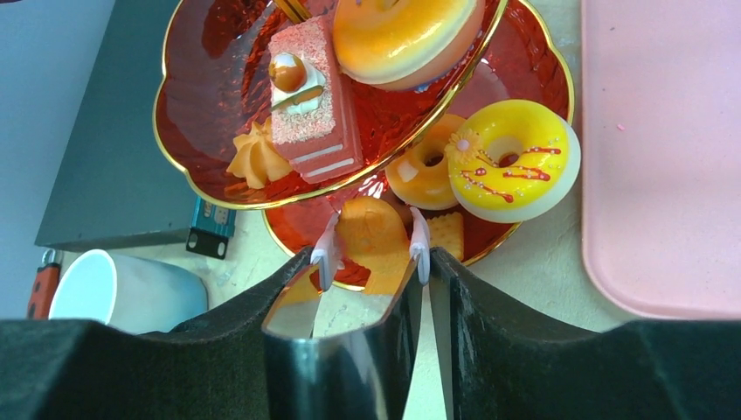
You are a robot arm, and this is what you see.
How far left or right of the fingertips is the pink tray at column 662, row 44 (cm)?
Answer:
Right: 17.8 centimetres.
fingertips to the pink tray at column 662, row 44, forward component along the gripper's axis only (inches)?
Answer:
5.7 inches.
